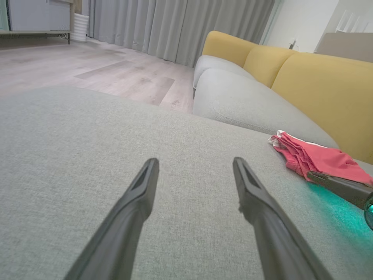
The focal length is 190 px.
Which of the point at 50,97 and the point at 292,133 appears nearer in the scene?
the point at 50,97

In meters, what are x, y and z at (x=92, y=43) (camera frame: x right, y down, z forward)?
(-1.489, -1.524, 3.088)

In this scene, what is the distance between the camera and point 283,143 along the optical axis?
1.207 feet

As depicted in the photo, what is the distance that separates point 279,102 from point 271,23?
2.811m

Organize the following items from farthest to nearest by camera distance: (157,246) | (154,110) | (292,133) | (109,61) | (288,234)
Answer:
(109,61) > (292,133) > (154,110) > (157,246) > (288,234)

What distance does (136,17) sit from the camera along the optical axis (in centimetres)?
334.9

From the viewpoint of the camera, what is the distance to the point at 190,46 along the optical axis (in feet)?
11.572

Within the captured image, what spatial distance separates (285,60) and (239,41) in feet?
4.393

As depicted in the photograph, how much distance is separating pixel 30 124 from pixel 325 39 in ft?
6.715

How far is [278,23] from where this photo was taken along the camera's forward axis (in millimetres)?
2755

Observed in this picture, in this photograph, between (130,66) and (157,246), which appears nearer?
(157,246)

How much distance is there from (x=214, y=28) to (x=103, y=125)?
12.042 ft

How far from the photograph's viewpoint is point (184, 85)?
7.467 ft

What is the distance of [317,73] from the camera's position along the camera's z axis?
1071 millimetres

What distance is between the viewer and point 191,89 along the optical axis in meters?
2.238

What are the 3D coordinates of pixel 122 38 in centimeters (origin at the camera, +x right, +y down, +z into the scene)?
(-114.8, -182.5, 351.5)

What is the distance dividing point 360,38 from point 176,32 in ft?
9.436

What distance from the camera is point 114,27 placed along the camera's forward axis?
11.259 ft

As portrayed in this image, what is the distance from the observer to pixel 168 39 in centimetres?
345.5

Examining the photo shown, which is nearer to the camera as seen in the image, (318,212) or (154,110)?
(318,212)

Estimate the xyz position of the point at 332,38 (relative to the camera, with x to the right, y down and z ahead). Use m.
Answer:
(1.160, -0.815, 1.451)

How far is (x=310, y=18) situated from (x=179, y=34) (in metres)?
2.150

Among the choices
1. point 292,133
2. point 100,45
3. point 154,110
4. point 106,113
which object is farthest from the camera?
point 100,45
